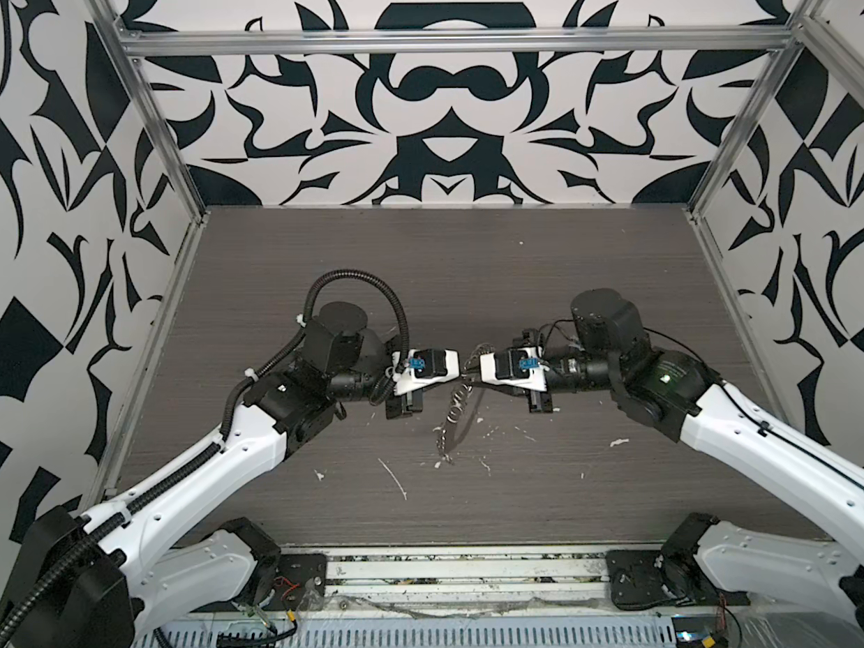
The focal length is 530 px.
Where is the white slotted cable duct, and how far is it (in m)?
(414, 635), 0.717 m
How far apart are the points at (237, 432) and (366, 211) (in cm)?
75.7
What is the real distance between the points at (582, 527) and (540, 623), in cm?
14.6
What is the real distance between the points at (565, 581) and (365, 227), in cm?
78.9
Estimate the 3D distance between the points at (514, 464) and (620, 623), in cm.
24.8
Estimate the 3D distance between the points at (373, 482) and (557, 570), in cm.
30.1
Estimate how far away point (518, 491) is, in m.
0.845
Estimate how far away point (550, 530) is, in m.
0.806
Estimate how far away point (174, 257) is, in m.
1.192
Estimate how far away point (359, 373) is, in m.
0.651
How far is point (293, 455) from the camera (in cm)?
57.9
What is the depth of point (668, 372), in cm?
55.4
